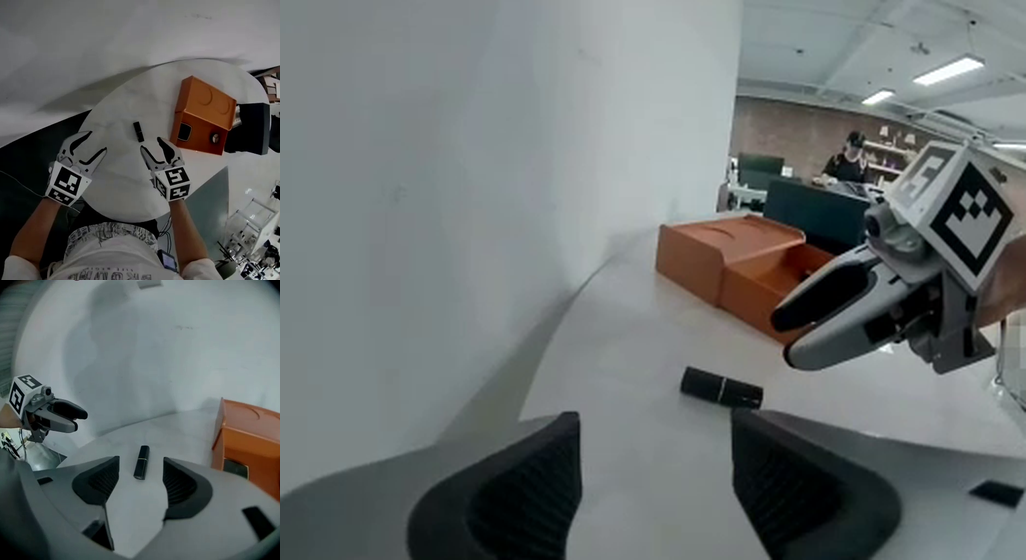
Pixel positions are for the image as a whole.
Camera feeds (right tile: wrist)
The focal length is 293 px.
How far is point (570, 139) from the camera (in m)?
0.34
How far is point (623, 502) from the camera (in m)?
0.16
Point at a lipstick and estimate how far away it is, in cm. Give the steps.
Pixel: (719, 391)
Edge pixels: (681, 378), (762, 402)
Apparent size = √((762 - 681)² + (402 - 378)²) = 84 px
True size ≈ 7.3 cm
Depth = focal length · true size / apparent size = 293 · 7.3 / 84 = 25.5 cm
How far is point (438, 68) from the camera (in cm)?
16.0
